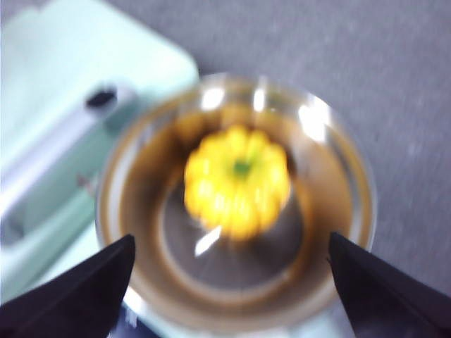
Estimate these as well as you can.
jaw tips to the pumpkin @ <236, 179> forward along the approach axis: 0.10 m
